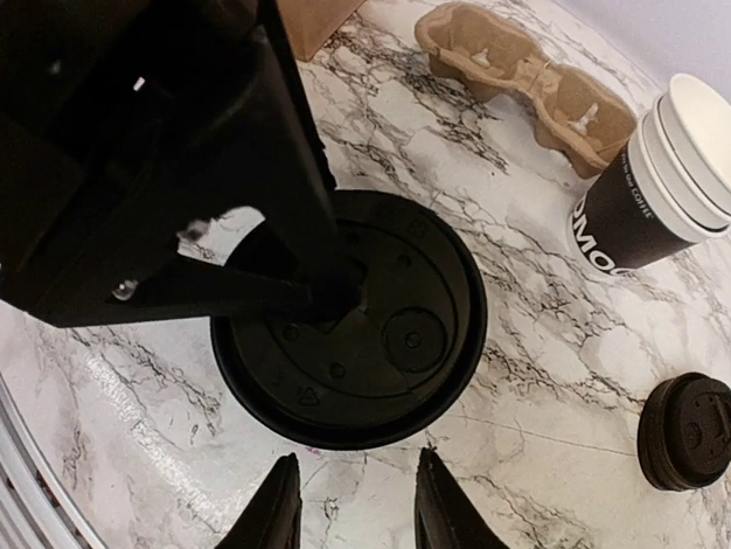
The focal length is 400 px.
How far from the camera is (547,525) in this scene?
0.683ft

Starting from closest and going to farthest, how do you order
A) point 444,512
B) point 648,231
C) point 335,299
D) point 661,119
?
point 444,512 < point 335,299 < point 661,119 < point 648,231

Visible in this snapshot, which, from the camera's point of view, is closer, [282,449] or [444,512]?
[444,512]

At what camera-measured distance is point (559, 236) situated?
0.280 metres

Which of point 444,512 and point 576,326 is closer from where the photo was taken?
point 444,512

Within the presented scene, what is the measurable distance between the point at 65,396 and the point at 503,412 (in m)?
0.278

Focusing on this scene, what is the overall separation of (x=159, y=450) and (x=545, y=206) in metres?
0.315

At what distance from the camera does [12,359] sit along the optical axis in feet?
0.653

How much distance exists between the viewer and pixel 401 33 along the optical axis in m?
0.339

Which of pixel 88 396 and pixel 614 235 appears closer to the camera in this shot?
pixel 88 396

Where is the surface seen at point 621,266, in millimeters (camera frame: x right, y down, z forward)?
(178, -5, 241)

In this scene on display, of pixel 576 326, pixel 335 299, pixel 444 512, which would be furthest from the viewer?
pixel 576 326

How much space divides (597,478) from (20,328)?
412 millimetres

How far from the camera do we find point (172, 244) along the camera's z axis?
2.35 inches

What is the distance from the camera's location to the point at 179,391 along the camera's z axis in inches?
8.35

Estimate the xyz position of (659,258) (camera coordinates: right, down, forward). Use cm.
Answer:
(19.2, -1.0, 21.5)

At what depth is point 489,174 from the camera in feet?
0.953

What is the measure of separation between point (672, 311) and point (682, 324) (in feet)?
0.055

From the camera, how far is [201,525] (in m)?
0.187

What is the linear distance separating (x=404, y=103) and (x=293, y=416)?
271 millimetres

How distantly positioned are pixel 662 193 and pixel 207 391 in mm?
277

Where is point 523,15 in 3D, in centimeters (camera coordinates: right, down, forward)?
(19.0, -30.5, 38.5)

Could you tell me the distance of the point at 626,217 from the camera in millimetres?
208
